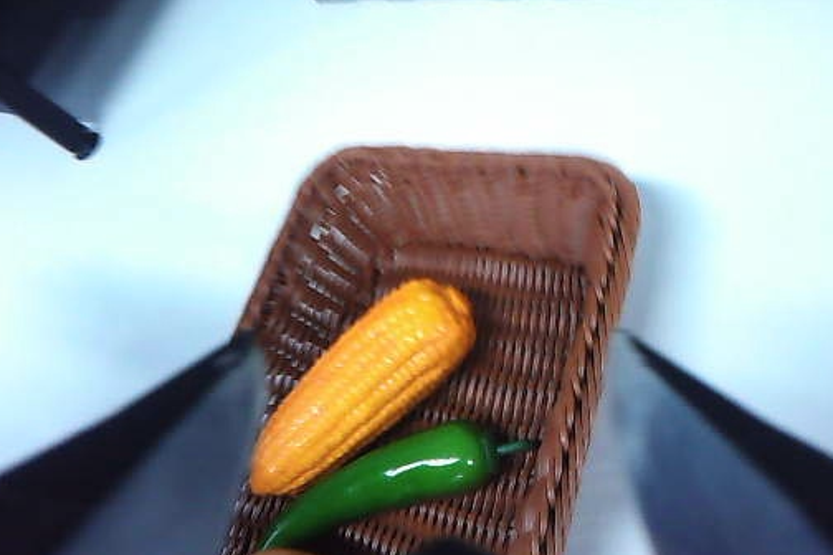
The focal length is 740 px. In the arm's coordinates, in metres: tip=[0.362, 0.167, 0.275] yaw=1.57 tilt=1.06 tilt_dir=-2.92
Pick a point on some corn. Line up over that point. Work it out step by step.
Corn: at (432, 344)
Spot straight below the gripper: below the picture
Error right in the picture: about -0.076 m
Error up in the picture: about 0.109 m
Picture right, in the arm's axes = (cos(yaw), sin(yaw)) = (cos(1.57), sin(1.57)) = (0.001, 1.000)
Picture up, in the arm's axes = (-sin(yaw), cos(yaw)) = (-1.000, 0.001)
Move = error right * picture right + error up * picture up = -0.076 * (0.001, 1.000) + 0.109 * (-1.000, 0.001) = (-0.109, -0.076) m
New position = tip + move = (0.362, 0.167) + (-0.109, -0.076) = (0.253, 0.091) m
Distance to move = sqrt((-0.109)^2 + (-0.076)^2) = 0.133 m
Lined up before moving (within 0.02 m)? 0.133 >= 0.02, so no
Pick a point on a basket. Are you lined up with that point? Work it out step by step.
Basket: at (531, 233)
Spot straight below the gripper: below the picture
Error right in the picture: about -0.029 m
Error up in the picture: about 0.175 m
Picture right, in the arm's axes = (cos(yaw), sin(yaw)) = (cos(1.57), sin(1.57)) = (0.001, 1.000)
Picture up, in the arm's axes = (-sin(yaw), cos(yaw)) = (-1.000, 0.001)
Move = error right * picture right + error up * picture up = -0.029 * (0.001, 1.000) + 0.175 * (-1.000, 0.001) = (-0.175, -0.029) m
New position = tip + move = (0.362, 0.167) + (-0.175, -0.029) = (0.187, 0.138) m
Distance to move = sqrt((-0.175)^2 + (-0.029)^2) = 0.177 m
Lined up (within 0.02 m)? 0.177 >= 0.02, so no
